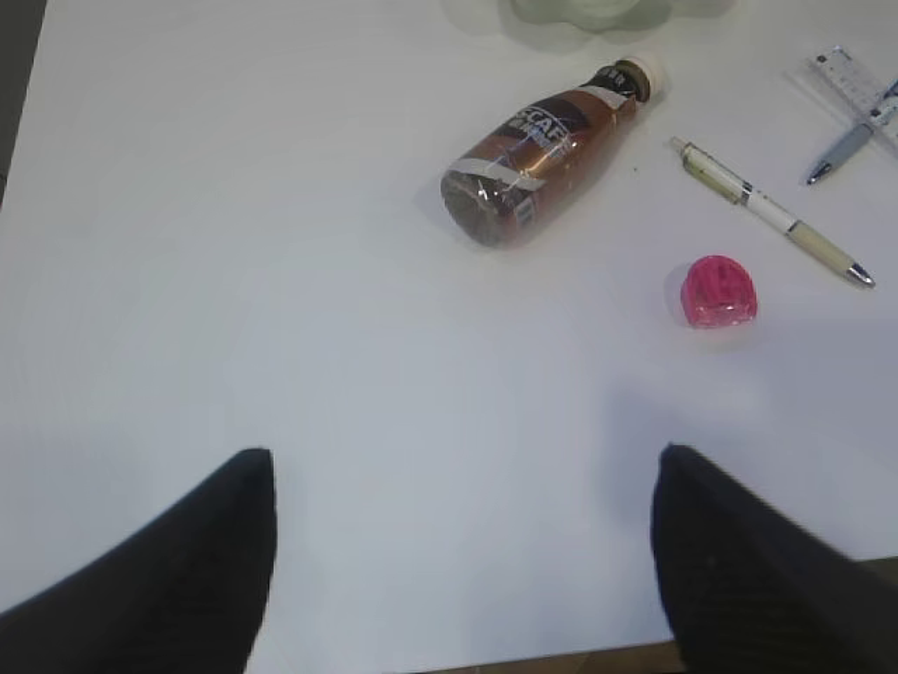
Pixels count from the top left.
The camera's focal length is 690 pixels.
I'm curious how long the bottle at (500, 190) is.
A) 470 millimetres
B) 100 millimetres
C) 168 millimetres
D) 281 millimetres
C
width of the bottle at (500, 190)?
A) 55 millimetres
B) 115 millimetres
A
how far away is the bottle at (500, 190) from the camera in this shot
A) 187 millimetres
B) 393 millimetres
B
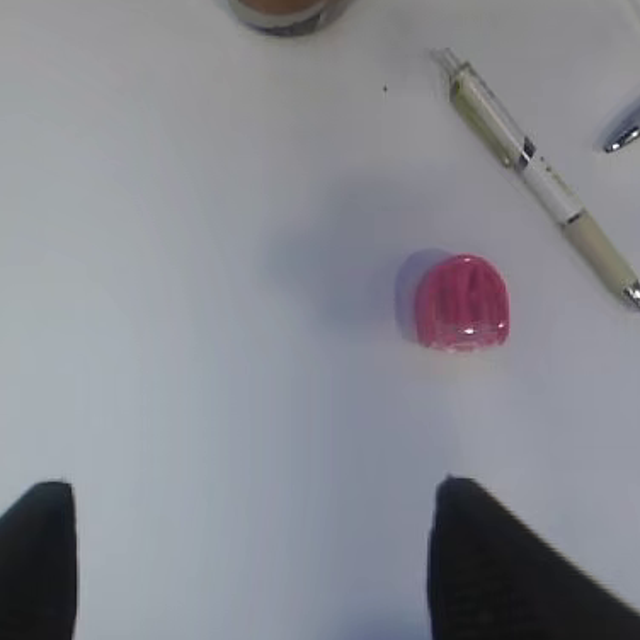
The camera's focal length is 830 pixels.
width of the pink sharpener at (463, 305)?
A) 38 millimetres
B) 11 millimetres
C) 21 millimetres
D) 6 millimetres
A
how far away is the pink sharpener at (463, 305) from the camera in this shot
A) 626 millimetres
B) 353 millimetres
B
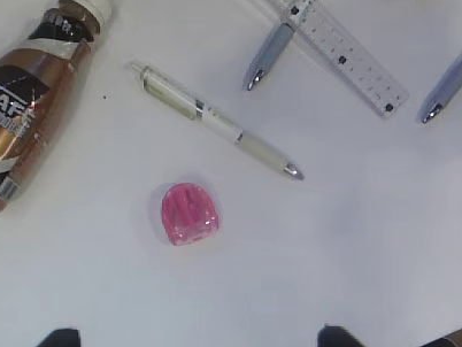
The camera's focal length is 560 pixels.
width of the pink translucent pencil sharpener at (191, 221)?
A) 78 millimetres
B) 37 millimetres
B
how far away is the pen at (158, 83) from the camera in this shot
A) 404 millimetres
B) 841 millimetres
C) 1213 millimetres
D) 583 millimetres
A
